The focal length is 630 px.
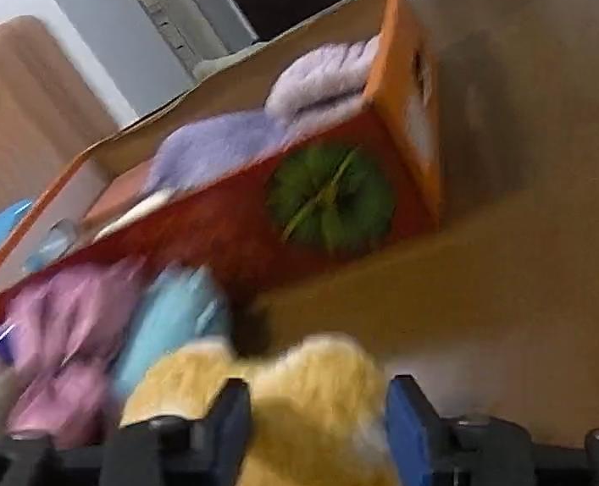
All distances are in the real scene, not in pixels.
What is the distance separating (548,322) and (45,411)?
200 mm

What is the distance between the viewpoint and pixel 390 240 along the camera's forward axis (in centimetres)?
28.0

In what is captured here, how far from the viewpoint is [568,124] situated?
0.288 metres

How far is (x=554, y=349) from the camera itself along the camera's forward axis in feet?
0.633

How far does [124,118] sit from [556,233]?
3.014m

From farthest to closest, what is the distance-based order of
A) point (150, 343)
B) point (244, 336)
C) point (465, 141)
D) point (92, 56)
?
1. point (92, 56)
2. point (465, 141)
3. point (244, 336)
4. point (150, 343)

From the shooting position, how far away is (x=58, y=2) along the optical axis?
8.761 feet

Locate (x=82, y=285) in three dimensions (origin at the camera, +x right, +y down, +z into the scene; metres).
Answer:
(-0.099, 0.019, 0.276)

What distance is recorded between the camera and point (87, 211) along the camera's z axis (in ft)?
1.746

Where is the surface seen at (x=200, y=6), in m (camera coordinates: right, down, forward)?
(-0.726, -1.714, 4.303)

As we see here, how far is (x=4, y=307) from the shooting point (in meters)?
0.358

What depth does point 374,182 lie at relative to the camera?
0.860 feet

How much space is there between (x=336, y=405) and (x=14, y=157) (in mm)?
615

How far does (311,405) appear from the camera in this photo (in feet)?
0.461

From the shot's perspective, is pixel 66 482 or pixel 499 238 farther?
pixel 499 238

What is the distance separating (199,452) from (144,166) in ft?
1.517

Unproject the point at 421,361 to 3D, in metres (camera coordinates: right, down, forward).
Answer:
(0.045, 0.043, 0.225)

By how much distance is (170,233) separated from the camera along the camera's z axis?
29.3 centimetres

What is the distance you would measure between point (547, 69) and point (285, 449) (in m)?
0.298

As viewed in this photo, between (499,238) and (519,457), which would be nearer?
(519,457)

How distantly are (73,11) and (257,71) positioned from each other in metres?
2.717

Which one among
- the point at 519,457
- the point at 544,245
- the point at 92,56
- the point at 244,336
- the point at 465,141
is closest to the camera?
the point at 519,457

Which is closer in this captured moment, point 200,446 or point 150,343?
point 200,446
